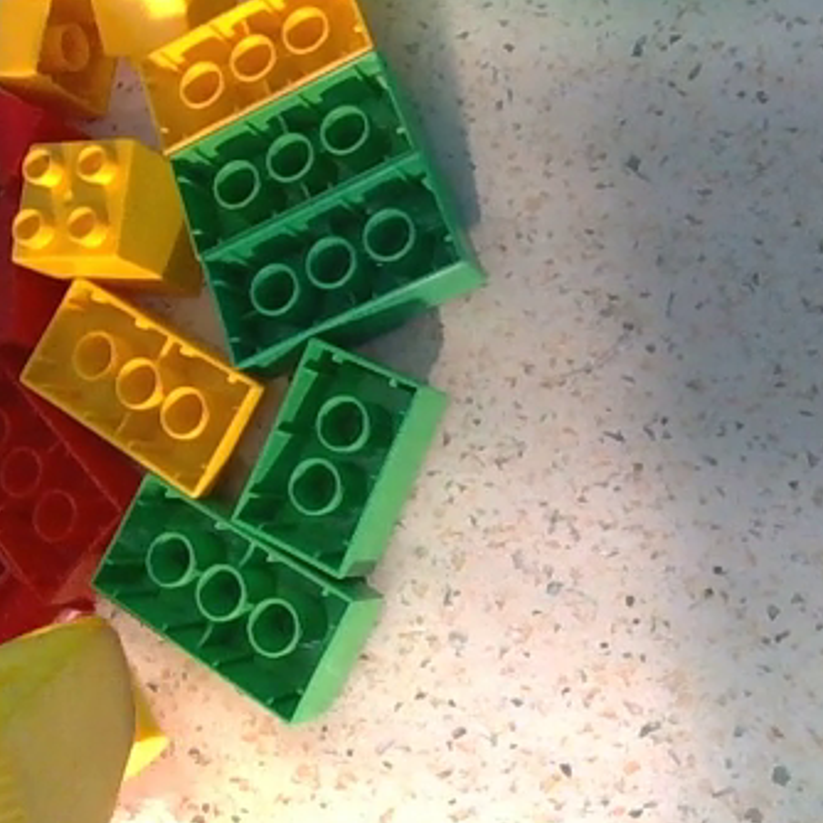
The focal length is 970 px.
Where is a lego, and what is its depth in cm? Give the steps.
Position in the image: (218, 370)
Opposite edges: (108, 441), (174, 334)
Apparent span = √((174 - 108)² + (441 - 334)²) = 126 px
True span ≈ 3.1 cm
Distance from the camera = focal length × true span / apparent span = 970 × 3.1 / 126 = 23.9 cm
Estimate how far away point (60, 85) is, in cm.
27.5
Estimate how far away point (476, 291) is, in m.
0.248
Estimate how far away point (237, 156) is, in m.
0.259
